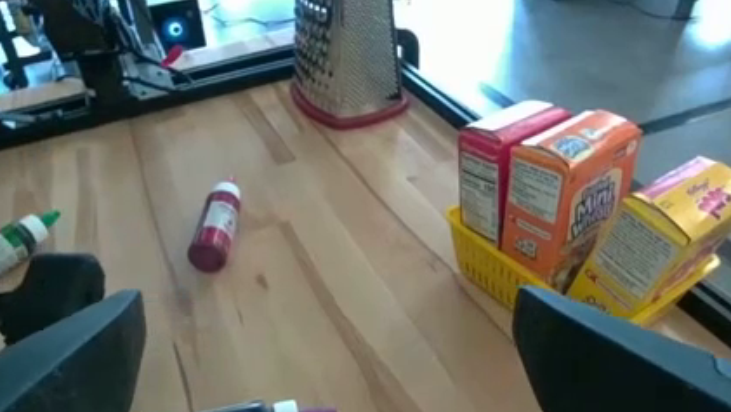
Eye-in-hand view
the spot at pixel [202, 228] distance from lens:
48 cm
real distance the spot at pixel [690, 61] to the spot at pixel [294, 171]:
262 cm
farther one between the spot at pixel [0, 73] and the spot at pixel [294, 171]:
The spot at pixel [0, 73]
